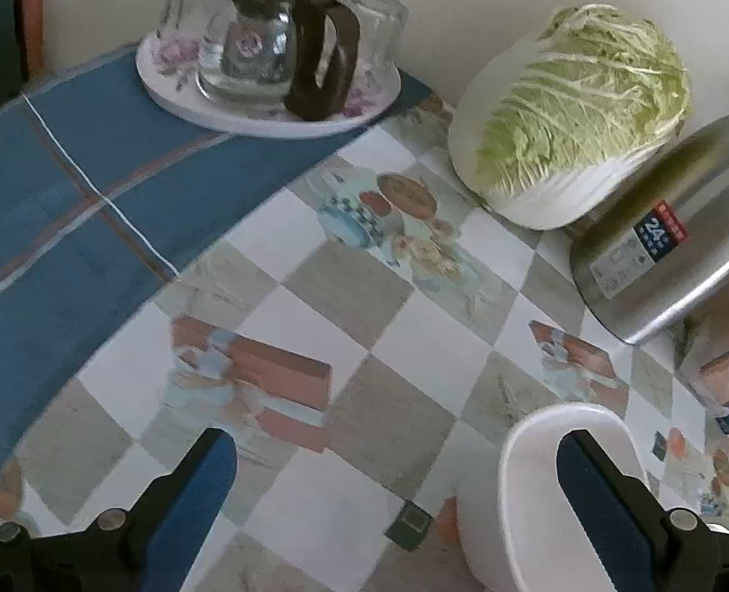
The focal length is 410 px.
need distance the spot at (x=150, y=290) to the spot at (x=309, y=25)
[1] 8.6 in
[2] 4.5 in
[1] 8.6 in

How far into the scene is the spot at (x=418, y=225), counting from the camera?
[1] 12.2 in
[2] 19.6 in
[1] 12.2 in

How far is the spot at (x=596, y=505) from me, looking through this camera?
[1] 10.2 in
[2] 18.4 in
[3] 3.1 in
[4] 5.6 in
[3] 3.1 in

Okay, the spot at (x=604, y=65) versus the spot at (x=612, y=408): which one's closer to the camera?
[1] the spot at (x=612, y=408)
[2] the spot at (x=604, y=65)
[2] the spot at (x=604, y=65)

